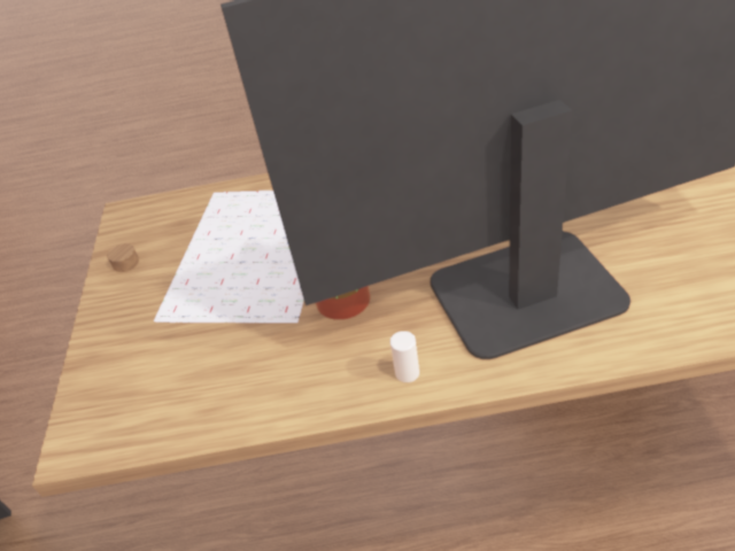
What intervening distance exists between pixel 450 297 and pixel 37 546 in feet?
4.24

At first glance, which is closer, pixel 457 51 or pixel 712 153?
pixel 457 51

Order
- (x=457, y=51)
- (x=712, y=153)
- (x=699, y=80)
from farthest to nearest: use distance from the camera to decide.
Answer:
(x=712, y=153)
(x=699, y=80)
(x=457, y=51)

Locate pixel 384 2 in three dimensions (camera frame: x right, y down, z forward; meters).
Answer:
(0.014, -0.235, 0.589)

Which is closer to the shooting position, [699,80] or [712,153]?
[699,80]

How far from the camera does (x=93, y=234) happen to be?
248.2cm

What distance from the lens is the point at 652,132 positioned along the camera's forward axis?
784 millimetres

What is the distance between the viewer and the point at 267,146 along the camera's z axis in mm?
641

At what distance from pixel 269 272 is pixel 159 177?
1875mm

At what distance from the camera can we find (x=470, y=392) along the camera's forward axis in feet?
2.63

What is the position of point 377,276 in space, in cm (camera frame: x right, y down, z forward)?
(1.1, 0.1, 79.3)

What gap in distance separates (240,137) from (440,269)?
6.823ft

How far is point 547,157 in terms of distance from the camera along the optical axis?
72.3cm

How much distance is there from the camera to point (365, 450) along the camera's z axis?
66.12 inches

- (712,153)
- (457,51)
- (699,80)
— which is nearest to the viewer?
(457,51)

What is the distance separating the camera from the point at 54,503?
1.69m

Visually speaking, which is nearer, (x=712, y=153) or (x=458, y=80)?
(x=458, y=80)

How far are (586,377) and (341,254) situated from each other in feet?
1.04

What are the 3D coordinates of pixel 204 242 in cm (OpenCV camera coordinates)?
(-25.6, -5.1, 107.1)

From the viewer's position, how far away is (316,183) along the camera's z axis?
68.5 centimetres

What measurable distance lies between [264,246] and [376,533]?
803 mm

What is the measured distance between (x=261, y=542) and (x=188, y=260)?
2.631ft

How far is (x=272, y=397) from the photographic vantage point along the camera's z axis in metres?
0.83
